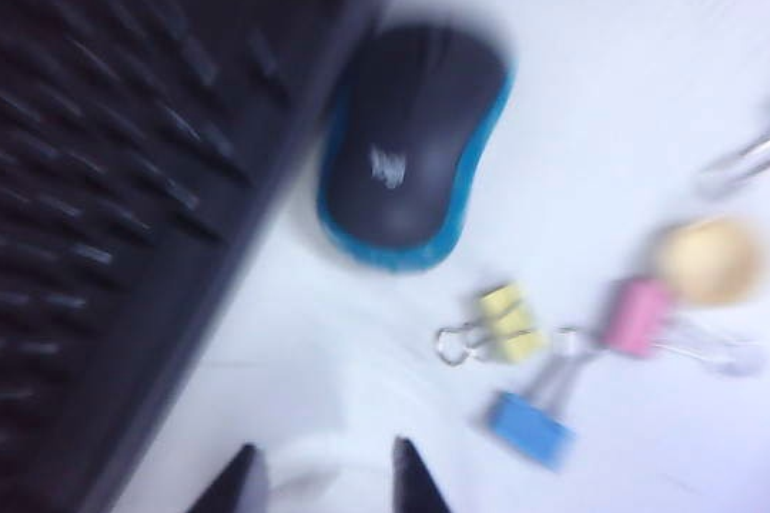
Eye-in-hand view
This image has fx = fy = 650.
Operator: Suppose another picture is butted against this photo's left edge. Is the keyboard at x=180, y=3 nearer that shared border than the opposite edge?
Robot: Yes.
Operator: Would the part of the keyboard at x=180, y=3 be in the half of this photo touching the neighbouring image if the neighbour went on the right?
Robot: No.
